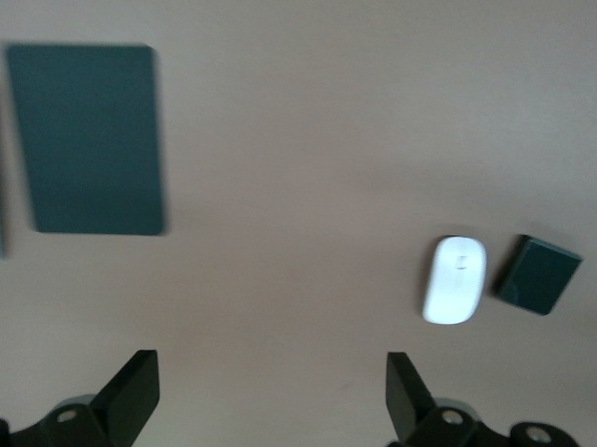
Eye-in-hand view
The distance between the camera and the spot at [280, 389] comes out to 51.3 centimeters.
In camera coordinates, the spot at [489, 430] has a depth of 10.7 centimeters.
The estimated depth of the spot at [577, 301] from the camera is 48.0 centimeters.
From the viewpoint of this photo, the spot at [78, 113] is 41.7 centimeters away.
Checking the spot at [299, 330] against the spot at [309, 2], the farther from the camera turns out to be the spot at [299, 330].
The depth at the spot at [85, 206] is 44.5 centimeters.
